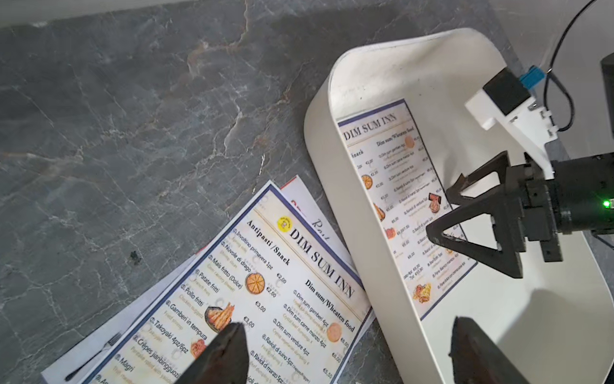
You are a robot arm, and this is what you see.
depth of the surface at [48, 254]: 0.229 m
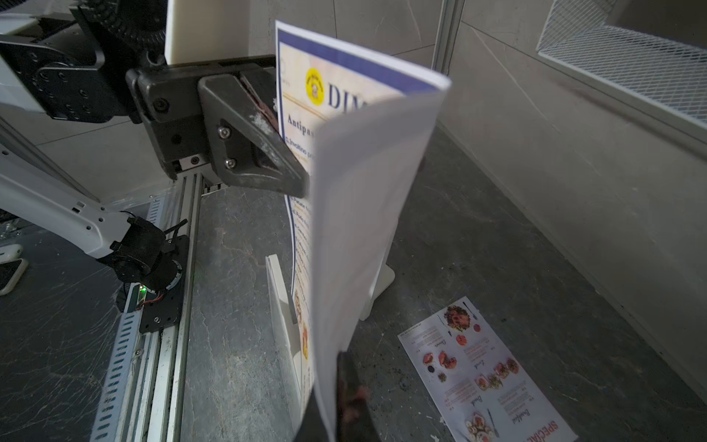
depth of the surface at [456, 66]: 0.638 m
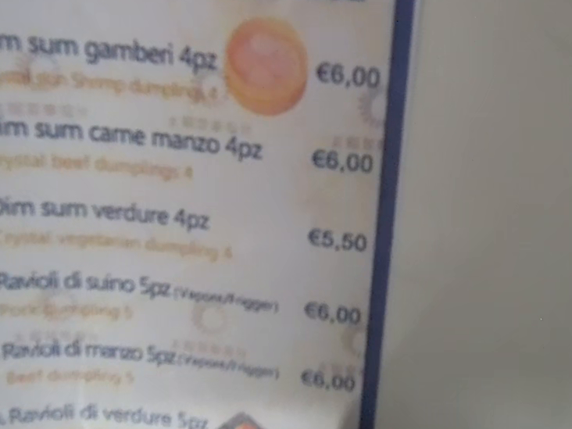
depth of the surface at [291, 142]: 0.079 m
